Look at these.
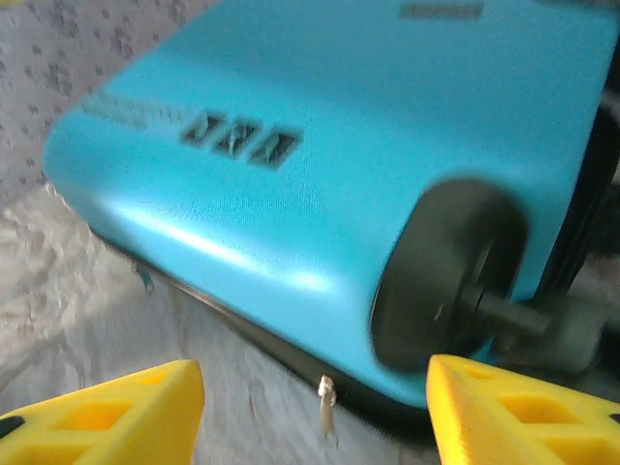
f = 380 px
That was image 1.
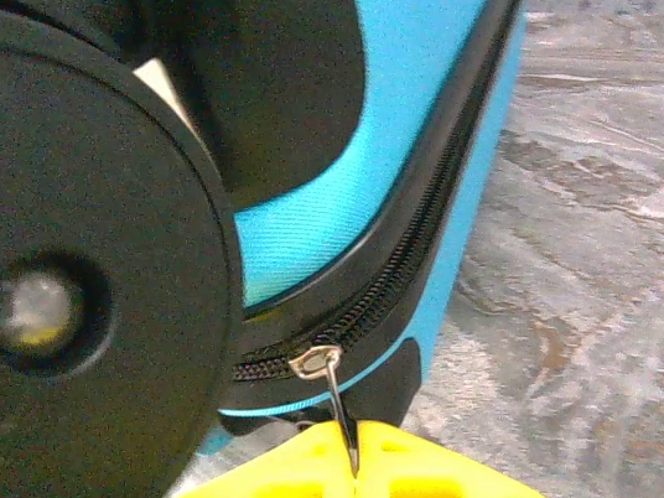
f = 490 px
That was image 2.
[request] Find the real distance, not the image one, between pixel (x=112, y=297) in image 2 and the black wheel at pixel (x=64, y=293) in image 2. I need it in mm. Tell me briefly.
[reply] Roughly 4 mm in a straight line.
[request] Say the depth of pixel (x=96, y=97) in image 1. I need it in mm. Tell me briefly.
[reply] Somewhere near 280 mm.
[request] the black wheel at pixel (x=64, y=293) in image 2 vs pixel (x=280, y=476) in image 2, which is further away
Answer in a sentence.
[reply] Pixel (x=280, y=476) in image 2 is the farther one.
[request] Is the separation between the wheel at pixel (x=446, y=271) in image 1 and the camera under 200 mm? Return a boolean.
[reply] True
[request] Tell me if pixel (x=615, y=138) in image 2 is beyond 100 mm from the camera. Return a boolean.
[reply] True
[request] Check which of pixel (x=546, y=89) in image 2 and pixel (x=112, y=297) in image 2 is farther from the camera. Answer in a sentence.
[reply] That would be pixel (x=546, y=89) in image 2.
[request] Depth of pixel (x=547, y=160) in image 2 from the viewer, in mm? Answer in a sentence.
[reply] Pixel (x=547, y=160) in image 2 sits about 315 mm away.
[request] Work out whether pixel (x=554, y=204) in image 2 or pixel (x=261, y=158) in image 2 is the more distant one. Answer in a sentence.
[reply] My answer is pixel (x=554, y=204) in image 2.
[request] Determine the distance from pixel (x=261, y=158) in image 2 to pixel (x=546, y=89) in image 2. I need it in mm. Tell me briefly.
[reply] Roughly 352 mm.
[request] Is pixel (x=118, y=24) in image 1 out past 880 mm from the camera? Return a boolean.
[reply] False
